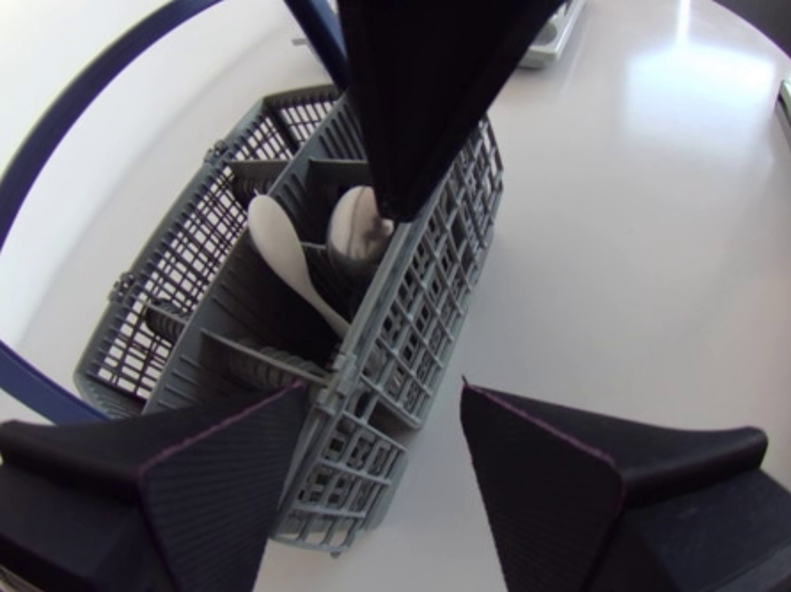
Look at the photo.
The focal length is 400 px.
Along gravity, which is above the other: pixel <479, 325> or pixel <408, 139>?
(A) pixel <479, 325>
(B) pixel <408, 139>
B

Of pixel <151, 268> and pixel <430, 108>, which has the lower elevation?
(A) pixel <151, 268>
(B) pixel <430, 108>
A

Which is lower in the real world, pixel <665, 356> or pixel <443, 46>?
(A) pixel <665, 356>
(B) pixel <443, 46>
A

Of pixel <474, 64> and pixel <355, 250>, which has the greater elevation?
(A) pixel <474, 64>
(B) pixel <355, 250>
A

